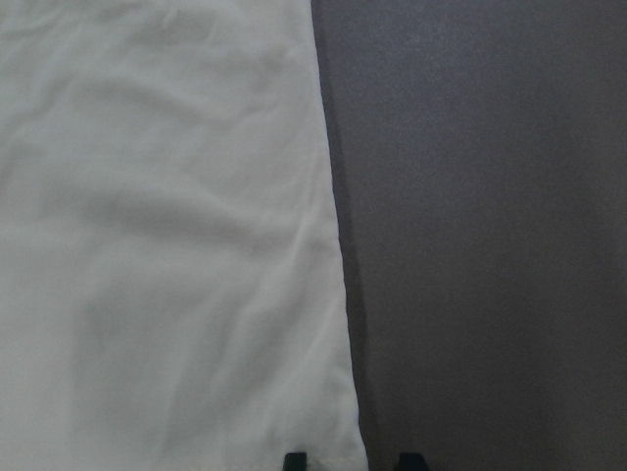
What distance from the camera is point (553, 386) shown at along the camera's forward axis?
0.500 ft

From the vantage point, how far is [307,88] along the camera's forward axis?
0.19 metres

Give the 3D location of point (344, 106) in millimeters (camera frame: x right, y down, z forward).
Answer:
(12, -52, 184)

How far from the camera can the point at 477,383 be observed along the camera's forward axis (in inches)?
6.06

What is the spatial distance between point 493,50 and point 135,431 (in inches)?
7.82

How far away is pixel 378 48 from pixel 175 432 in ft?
0.55

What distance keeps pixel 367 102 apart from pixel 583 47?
0.09m

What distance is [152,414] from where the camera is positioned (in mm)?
155

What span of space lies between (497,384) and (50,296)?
0.533 feet

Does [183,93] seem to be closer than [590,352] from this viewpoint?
No

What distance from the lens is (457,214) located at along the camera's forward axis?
170 millimetres

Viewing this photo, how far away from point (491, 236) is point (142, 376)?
13.4 cm

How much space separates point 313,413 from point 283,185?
3.25 inches

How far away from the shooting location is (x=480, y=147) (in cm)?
17.6

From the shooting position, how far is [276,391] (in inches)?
6.03

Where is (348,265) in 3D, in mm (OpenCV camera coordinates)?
(12, 12, 167)

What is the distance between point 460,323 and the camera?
0.16 meters

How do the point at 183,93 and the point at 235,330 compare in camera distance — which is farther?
the point at 183,93

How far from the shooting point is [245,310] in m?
0.16

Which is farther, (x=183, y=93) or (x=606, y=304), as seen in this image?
(x=183, y=93)

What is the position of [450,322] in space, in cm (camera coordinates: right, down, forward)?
(4.8, 3.1, 16.0)
